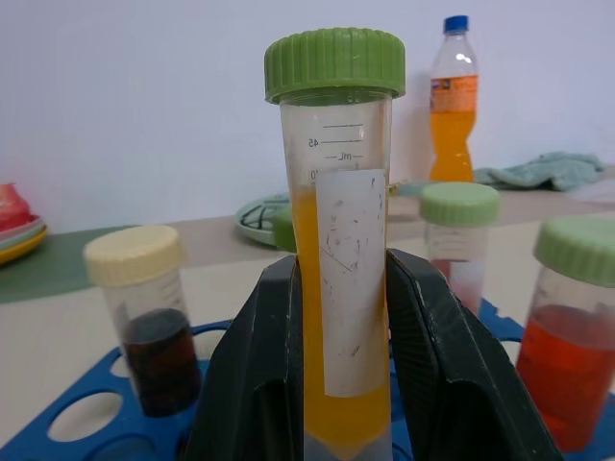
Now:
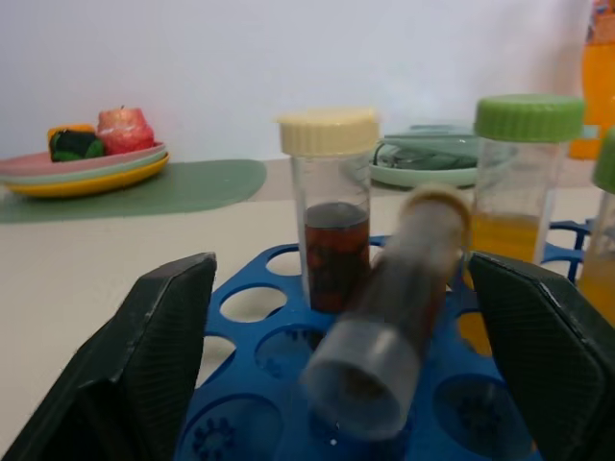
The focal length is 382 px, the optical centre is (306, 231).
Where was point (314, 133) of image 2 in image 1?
[114, 264]
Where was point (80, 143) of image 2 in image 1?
out of view
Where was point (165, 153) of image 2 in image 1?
[43, 226]
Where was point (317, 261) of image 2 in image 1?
[140, 372]
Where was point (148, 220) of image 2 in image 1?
[14, 308]
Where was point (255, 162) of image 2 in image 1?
hidden
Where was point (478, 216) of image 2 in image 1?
hidden
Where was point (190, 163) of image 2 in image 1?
[75, 234]
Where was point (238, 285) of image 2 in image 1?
[75, 395]
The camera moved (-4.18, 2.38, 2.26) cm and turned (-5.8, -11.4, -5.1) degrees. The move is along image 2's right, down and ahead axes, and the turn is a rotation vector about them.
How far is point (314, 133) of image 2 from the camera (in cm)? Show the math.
Match in image 1: (114, 264)
Lens distortion: small
With the camera's turn undone = (114, 264) rotated by (5.8, 11.4, 5.1) degrees = (201, 212)
Shift in x = 201 - 314 = -113 px
Pixels from centre = 201 - 306 = -105 px
Depth = (focal length * move right - pixels from centre * move ahead) / shift = (382 * (-4.18) - (-105) * 2.26) / (-113) = (-1596.76 - (-237.3)) / (-113) = -1359.46 / (-113) = 12.0 cm
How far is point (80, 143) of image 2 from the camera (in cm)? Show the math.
Match in image 1: out of view, so can't triangulate
Estimated depth: about 45.2 cm
